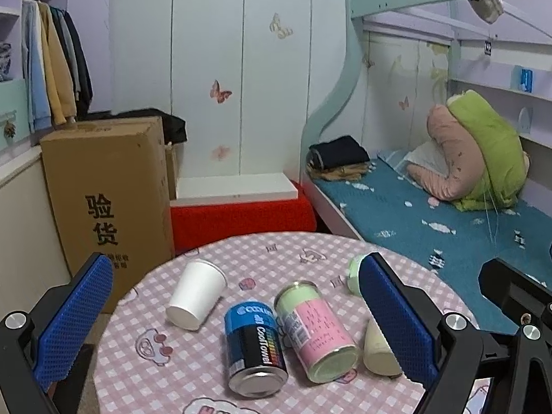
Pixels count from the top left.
closer to viewer the bunk bed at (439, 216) vs the pink checked cloth: The pink checked cloth.
the white paper cup measured width: 0.062 meters.
more distant of the white paper cup / the cardboard box: The cardboard box.
